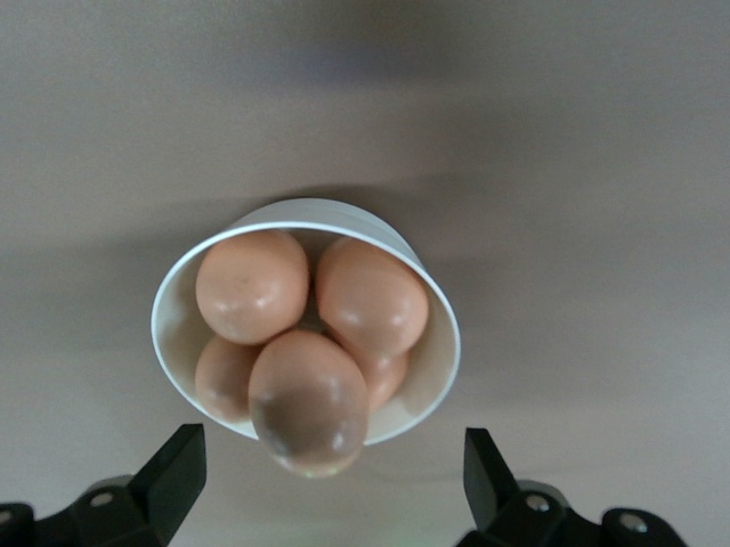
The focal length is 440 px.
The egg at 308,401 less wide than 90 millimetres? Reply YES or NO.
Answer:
YES
